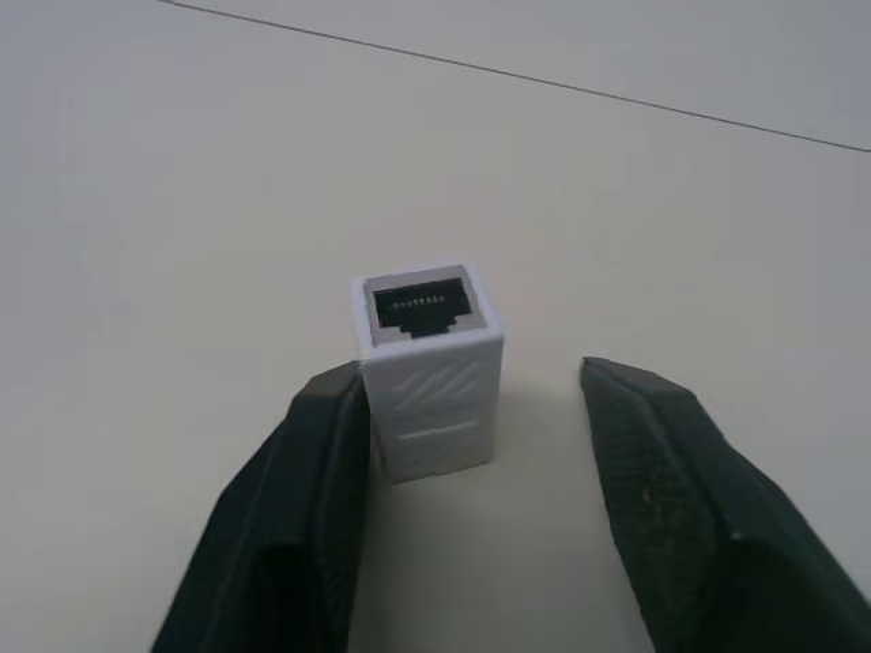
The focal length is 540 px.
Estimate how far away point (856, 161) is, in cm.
15.5
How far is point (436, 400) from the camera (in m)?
0.084
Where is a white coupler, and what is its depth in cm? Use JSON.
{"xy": [429, 359], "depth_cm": 7.8}
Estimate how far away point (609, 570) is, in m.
0.081
